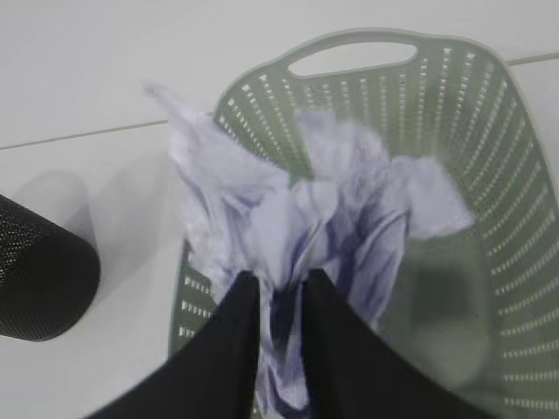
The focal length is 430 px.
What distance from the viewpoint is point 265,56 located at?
1.207 feet

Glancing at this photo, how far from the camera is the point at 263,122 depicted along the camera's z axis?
26.3cm

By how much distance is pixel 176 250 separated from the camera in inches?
12.07

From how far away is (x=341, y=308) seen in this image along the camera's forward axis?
0.306ft

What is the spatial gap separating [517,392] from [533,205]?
86mm

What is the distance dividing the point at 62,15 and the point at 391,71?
16.28 inches

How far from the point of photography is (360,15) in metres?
0.357

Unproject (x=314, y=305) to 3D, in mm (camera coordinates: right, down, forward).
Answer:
(7, 25, 95)

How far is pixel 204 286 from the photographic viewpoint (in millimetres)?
208

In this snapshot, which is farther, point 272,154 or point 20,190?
point 20,190

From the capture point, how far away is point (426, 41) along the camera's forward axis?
8.38 inches

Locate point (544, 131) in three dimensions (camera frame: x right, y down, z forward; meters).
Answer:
(0.165, -0.039, 0.271)

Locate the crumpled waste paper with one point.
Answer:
[323,219]

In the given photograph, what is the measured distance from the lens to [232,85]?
23.4 cm

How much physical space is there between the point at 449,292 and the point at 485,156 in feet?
0.256

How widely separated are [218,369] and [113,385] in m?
0.243

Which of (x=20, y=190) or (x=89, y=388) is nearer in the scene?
(x=89, y=388)

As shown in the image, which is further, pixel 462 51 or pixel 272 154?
pixel 272 154
